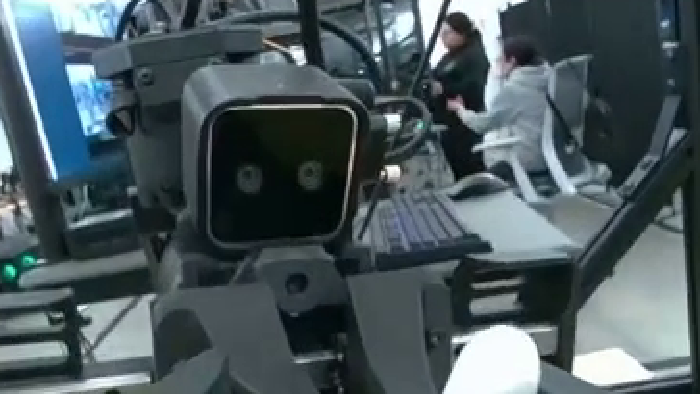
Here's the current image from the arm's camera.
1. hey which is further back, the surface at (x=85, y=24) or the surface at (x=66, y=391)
The surface at (x=85, y=24).
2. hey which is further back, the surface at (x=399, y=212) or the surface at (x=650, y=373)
The surface at (x=399, y=212).
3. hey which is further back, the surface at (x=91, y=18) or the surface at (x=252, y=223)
The surface at (x=91, y=18).
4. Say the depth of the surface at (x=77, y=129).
Around 91.0 cm.
